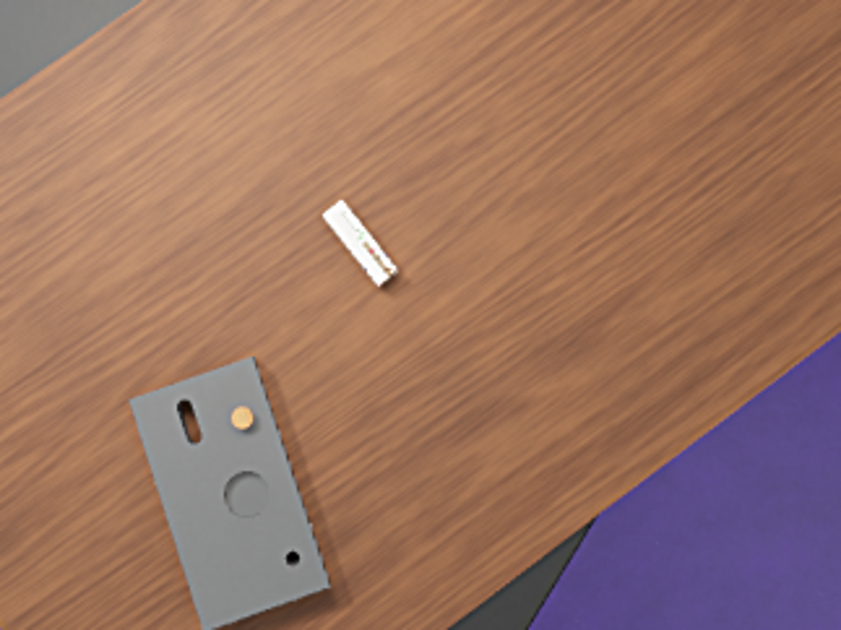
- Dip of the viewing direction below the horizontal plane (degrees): 85
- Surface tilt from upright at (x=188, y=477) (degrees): 90
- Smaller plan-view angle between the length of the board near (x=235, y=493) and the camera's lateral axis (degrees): 70
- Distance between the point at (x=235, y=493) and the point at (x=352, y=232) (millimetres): 166
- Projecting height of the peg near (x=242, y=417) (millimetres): 6
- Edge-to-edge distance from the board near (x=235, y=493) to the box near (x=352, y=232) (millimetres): 84
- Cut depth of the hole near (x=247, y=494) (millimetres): 5
